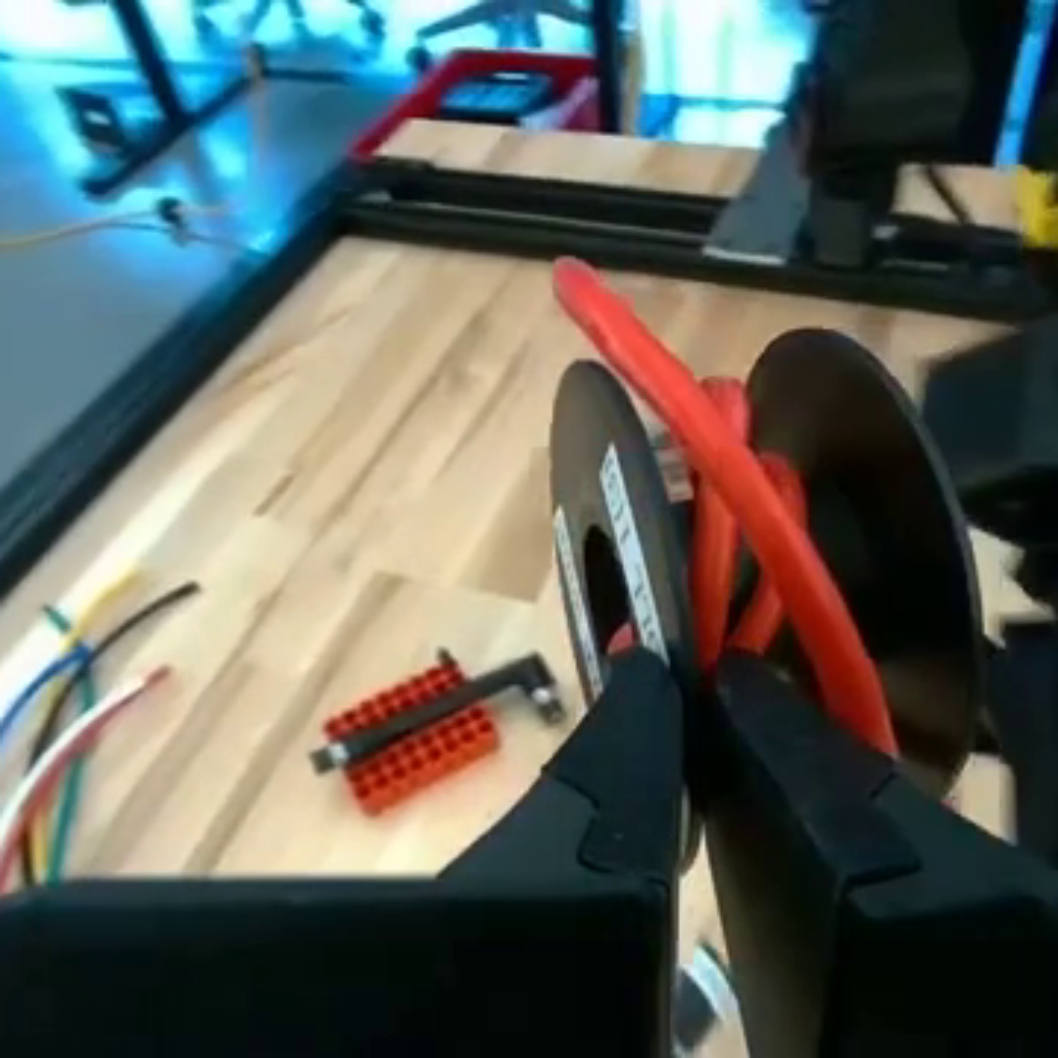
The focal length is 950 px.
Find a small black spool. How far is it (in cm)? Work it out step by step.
Position in the image: (833, 409)
Edges: (791, 334), (978, 730)
Apparent size = √((978 - 791)² + (730 - 334)²) = 438 px
True size ≈ 6.4 cm
Distance from the camera = focal length · true size / apparent size = 950 · 6.4 / 438 = 13.9 cm
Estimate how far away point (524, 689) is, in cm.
41.8
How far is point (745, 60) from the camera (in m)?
2.623
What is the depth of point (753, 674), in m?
0.096
